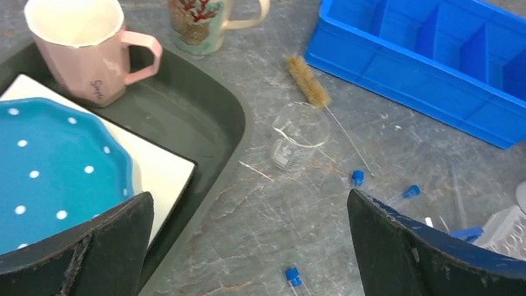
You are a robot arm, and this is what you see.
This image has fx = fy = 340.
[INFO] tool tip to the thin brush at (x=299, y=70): 35.4 cm
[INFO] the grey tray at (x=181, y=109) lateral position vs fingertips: 8.8 cm to the left
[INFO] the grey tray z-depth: 41.8 cm
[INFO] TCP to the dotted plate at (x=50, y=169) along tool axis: 10.4 cm
